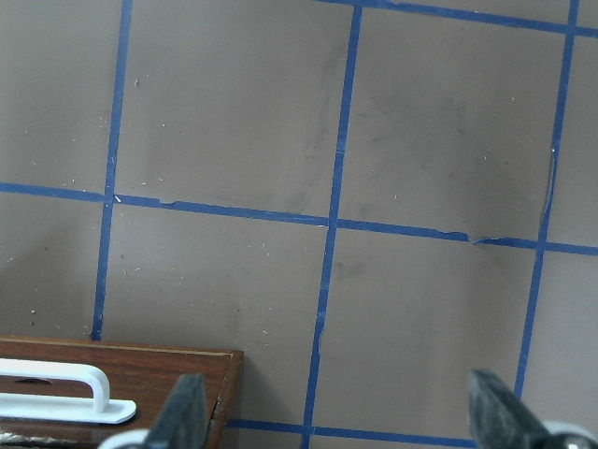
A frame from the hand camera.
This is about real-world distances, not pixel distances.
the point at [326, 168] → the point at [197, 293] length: 19.7cm
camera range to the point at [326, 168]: 47.4cm
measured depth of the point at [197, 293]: 48.0cm
